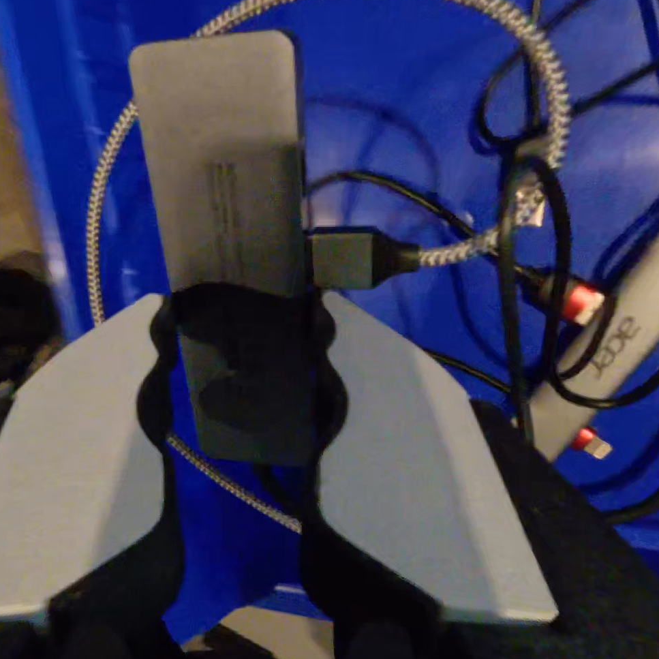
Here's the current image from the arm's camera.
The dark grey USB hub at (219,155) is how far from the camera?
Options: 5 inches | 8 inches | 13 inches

5 inches

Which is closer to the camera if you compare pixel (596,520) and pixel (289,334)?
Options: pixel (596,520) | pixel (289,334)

pixel (596,520)

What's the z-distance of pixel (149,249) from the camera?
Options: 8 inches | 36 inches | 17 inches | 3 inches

8 inches

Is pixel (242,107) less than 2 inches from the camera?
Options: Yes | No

No

